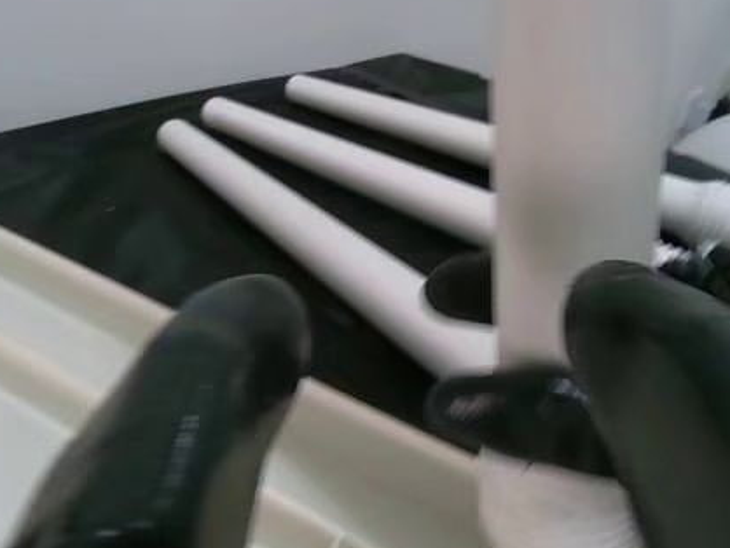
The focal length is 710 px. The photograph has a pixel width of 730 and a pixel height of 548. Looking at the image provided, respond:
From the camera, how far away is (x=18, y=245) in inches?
13.51

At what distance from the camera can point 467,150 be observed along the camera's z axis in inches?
20.56

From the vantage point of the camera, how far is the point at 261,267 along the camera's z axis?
0.391m

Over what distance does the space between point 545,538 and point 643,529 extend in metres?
0.134

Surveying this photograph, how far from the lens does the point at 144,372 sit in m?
0.072

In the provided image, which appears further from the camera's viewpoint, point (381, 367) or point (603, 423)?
point (381, 367)

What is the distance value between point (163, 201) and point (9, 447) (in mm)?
211

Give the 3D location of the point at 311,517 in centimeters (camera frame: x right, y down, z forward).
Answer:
(-1.7, 7.9, 23.2)

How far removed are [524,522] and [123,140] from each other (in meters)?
0.414

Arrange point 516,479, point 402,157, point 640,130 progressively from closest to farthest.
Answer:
1. point 640,130
2. point 516,479
3. point 402,157

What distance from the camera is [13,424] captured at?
0.272 m

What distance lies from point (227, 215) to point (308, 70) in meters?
0.284

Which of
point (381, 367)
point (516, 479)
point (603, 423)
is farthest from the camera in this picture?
point (381, 367)

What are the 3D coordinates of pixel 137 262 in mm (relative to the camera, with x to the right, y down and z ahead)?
(-124, -7, 387)

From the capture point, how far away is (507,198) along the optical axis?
174mm

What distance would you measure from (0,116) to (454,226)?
0.300 meters

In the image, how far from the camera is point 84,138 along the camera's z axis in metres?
0.506

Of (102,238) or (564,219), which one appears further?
(102,238)

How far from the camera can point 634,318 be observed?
8.3 centimetres

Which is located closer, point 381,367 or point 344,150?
point 381,367

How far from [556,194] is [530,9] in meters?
0.042

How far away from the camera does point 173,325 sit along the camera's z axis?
0.272 feet

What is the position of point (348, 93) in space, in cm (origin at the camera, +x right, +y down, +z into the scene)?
(-1.3, -14.9, 57.9)
